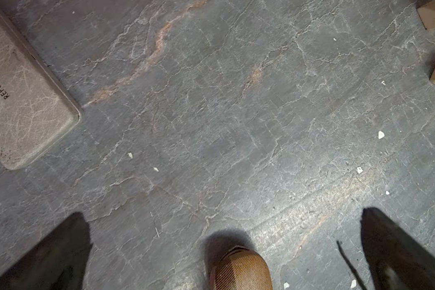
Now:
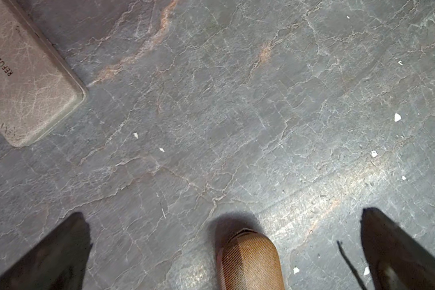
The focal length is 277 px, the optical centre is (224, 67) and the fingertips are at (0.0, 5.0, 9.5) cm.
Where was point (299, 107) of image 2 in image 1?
[289, 126]
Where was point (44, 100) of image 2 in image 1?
[40, 122]
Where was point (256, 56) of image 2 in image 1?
[248, 76]
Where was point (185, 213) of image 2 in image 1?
[179, 232]
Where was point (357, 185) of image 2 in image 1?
[344, 201]
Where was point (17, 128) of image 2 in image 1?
[12, 151]
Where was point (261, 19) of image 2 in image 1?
[252, 41]
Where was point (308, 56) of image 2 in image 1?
[297, 76]
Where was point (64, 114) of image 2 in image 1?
[59, 136]
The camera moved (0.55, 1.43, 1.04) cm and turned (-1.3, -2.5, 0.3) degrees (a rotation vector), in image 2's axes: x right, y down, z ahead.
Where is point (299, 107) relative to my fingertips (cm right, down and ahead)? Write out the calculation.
Same point in image 1: (289, 126)
Lens distortion: small, but non-square pixels can throw off triangulation
Depth ≈ 30.3 cm
Right of the camera ≈ 8.2 cm
Down from the camera ≈ 4.1 cm
From the fingertips = (right, down, depth) - fingertips = (8.2, 4.1, 30.3) - (0.0, 5.0, 9.5) = (8.2, -0.9, 20.8) cm
Would closing now pinch that exact spot? no
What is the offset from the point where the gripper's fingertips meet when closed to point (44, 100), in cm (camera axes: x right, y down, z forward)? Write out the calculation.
Same point in image 1: (40, 122)
Lens distortion: small
Without the rotation = (40, 122) rotated by (1.3, 2.5, -0.3) degrees = (58, 115)
Shift in y = 115 - 100 = 15 px
Pixels from centre = 115 - 67 = 48 px
Depth = (focal length · move down - pixels from centre · move ahead) / shift = (277 · 1.43 - 48 · 1.04) / 15 = (396.11 - 49.92) / 15 = 346.19 / 15 = 23.1 cm
Right of the camera ≈ -15.1 cm
Down from the camera ≈ 2.6 cm
From the fingertips = (right, down, depth) - fingertips = (-15.1, 2.6, 23.1) - (0.0, 5.0, 9.5) = (-15.1, -2.4, 13.6) cm
Would closing now pinch that exact spot? no
